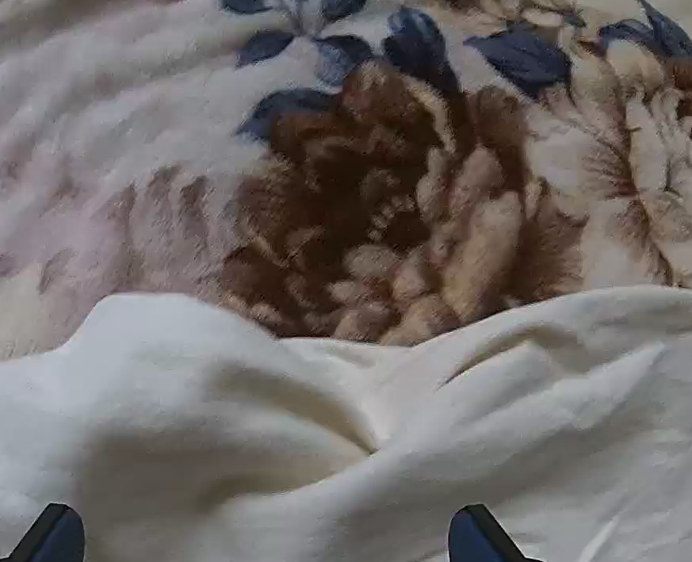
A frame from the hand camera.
- dist the spot at pixel column 399, row 330 to the floral blanket located at column 180, row 109: 0.119 m.
- the floral blanket located at column 180, row 109 depth value: 0.173 m.
- viewer distance to the spot at pixel column 471, row 246: 0.187 m.
- the spot at pixel column 77, row 88 distance from viewpoint: 0.171 m.
- Euclidean distance the spot at pixel column 440, row 31 to the spot at pixel column 471, row 246: 0.095 m.
- the spot at pixel column 399, row 330 observed depth: 0.183 m.
- range the spot at pixel column 515, row 33 to the spot at pixel column 574, row 278: 0.112 m.
